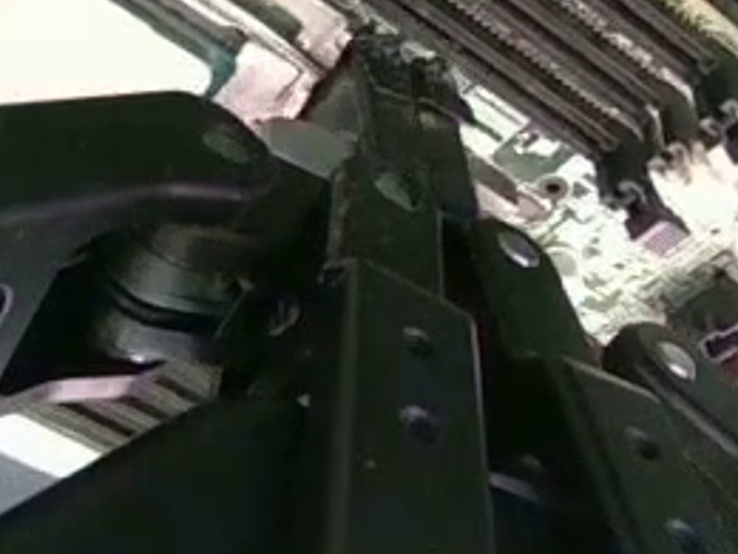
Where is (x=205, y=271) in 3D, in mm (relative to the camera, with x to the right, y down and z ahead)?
(-16, -1, 109)

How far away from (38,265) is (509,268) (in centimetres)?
5.2

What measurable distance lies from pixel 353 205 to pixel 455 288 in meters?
0.015

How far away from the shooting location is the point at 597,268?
207 millimetres

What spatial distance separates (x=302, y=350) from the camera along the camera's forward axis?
3.81 inches

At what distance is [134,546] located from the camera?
7.1 centimetres

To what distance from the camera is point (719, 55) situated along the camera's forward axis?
0.169 meters

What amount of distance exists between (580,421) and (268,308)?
0.112 feet

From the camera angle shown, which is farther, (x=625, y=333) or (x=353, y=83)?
(x=353, y=83)

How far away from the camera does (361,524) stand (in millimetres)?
72

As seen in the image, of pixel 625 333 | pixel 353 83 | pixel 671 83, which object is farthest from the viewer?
pixel 671 83

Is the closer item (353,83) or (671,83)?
(353,83)

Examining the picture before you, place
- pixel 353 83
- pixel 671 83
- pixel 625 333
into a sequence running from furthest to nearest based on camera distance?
pixel 671 83 > pixel 353 83 > pixel 625 333

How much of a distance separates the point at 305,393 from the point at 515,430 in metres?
0.023

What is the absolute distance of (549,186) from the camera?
0.194 metres

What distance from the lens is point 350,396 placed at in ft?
0.270

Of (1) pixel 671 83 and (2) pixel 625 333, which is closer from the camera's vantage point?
(2) pixel 625 333

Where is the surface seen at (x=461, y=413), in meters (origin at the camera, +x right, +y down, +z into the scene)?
(0.007, 0.010, 0.087)

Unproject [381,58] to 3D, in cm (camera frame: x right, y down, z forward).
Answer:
(0.2, -3.0, 15.2)

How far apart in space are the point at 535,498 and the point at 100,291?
0.044 m

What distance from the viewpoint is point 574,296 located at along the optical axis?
212 mm

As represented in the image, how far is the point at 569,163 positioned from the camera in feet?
0.625

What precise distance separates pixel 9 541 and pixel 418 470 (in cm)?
2.7
